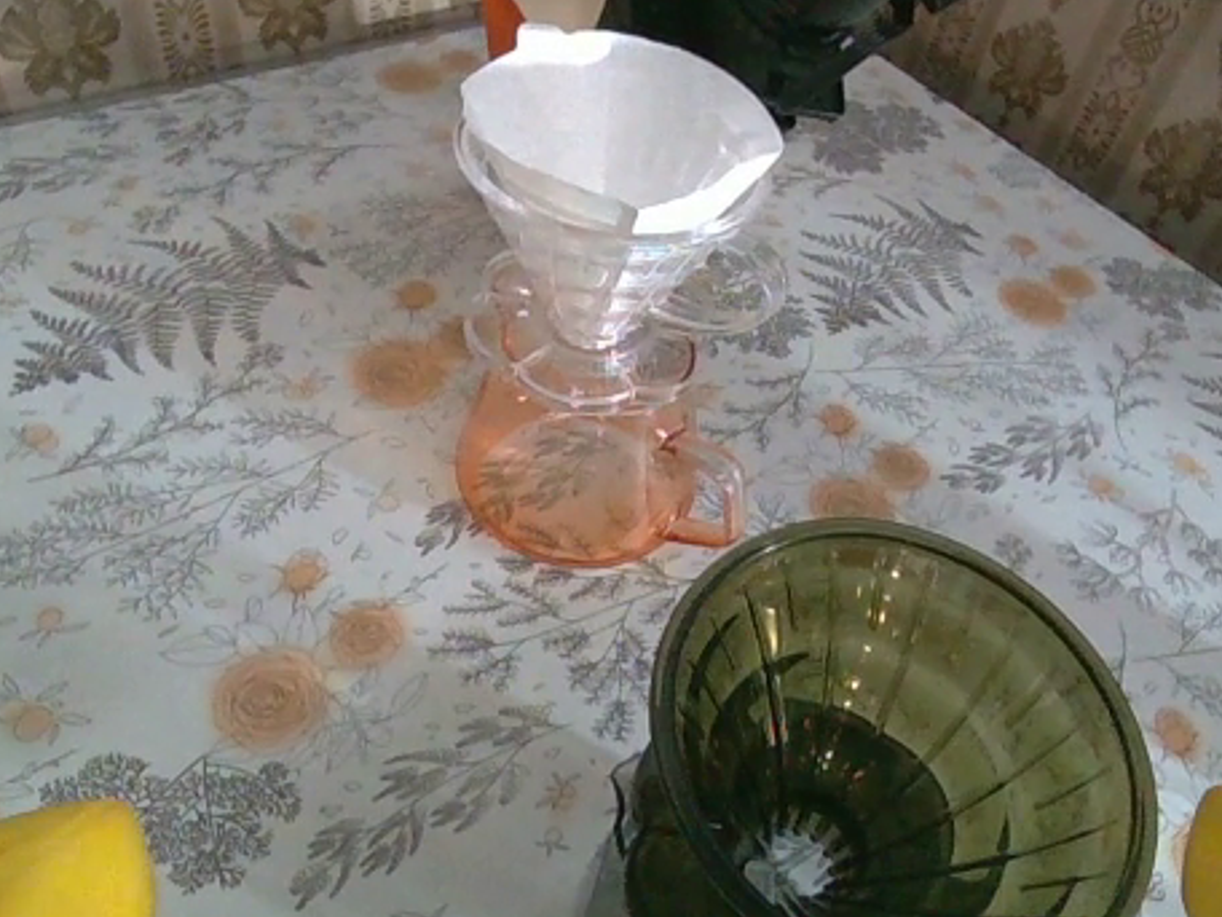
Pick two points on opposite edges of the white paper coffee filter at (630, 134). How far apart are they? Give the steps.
Real span ≈ 10.3 cm
Endpoints: (461, 86), (765, 173)
Span in pixels = √((765 - 461)² + (173 - 86)²) = 316 px
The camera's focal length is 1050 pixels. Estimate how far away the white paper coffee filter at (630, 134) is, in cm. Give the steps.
Distance from the camera = focal length · real span / span in pixels = 1050 · 10.3 / 316 = 34.2 cm
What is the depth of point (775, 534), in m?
0.240
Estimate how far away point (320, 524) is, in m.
0.429
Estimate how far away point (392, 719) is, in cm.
37.8
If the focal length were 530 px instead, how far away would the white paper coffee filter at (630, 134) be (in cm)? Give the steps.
Distance from the camera = focal length · real span / span in pixels = 530 · 10.3 / 316 = 17.3 cm
